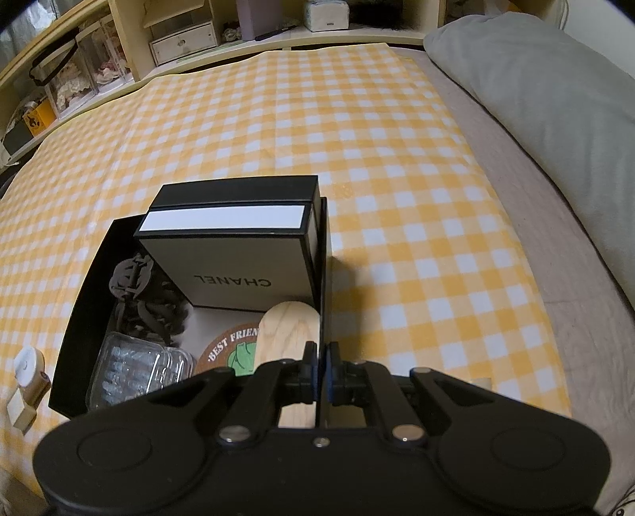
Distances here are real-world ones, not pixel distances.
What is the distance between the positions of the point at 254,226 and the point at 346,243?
118 millimetres

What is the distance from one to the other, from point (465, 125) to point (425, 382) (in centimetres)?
39.6

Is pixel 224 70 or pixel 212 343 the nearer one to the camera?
pixel 212 343

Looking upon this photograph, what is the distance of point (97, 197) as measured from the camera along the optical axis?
323mm

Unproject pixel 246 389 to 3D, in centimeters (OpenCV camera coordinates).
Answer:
(-2.1, 3.1, 7.4)

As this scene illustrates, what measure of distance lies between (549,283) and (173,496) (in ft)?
1.001

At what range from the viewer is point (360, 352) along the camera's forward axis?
203 millimetres

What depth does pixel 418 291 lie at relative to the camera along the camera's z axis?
0.738ft

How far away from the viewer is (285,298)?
0.650 ft

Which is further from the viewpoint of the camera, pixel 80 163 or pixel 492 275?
pixel 80 163

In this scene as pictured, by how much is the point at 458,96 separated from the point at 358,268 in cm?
37.0

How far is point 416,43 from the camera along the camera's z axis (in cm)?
47.3

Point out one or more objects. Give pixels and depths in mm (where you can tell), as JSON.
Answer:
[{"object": "black open box", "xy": [85, 285], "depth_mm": 177}, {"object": "cream Chanel box", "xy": [234, 265], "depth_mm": 171}, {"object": "grey pillow", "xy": [536, 87], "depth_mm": 258}, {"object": "wooden shelf", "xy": [130, 47]}, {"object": "wooden paddle", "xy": [285, 337], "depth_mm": 180}, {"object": "clear plastic case", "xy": [135, 373]}]

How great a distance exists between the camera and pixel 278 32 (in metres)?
0.511

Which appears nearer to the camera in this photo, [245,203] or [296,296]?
[245,203]

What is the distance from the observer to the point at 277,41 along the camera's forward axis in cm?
46.6

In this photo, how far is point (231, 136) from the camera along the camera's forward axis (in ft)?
1.134

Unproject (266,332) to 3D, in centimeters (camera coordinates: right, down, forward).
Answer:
(-3.6, 3.6, 18.3)
